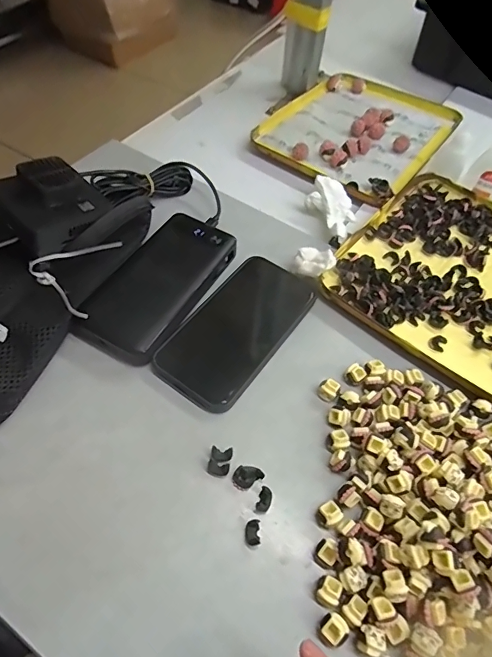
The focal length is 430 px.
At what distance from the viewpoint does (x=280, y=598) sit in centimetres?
26.9

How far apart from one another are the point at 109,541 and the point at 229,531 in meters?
0.081

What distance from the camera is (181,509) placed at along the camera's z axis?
11.80 inches

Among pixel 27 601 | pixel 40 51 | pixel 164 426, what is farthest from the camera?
pixel 40 51

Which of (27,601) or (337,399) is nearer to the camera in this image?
(27,601)

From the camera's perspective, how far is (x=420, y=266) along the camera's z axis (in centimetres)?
43.3

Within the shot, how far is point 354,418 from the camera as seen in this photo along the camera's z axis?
33.4cm

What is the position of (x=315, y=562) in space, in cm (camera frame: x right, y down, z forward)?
(4.6, 15.5, 28.5)

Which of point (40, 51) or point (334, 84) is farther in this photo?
point (40, 51)

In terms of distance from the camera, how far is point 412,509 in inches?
11.36

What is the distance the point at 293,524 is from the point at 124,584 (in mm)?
117

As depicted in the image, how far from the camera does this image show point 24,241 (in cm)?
35.0

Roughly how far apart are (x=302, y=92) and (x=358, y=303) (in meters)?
0.382

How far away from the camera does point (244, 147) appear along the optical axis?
55.9 cm

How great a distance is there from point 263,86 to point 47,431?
56.6 cm

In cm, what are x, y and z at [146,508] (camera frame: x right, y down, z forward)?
(-7.0, 12.6, 30.1)

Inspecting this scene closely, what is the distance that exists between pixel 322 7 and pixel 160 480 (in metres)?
0.569

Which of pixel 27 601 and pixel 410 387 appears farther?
pixel 410 387

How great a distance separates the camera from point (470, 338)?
15.34 inches

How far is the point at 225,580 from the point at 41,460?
0.512 ft

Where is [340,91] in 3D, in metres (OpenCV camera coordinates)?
(0.140, -0.350, 0.636)

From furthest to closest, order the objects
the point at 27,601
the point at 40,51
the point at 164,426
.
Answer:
1. the point at 40,51
2. the point at 164,426
3. the point at 27,601

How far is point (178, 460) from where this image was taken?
12.54 inches
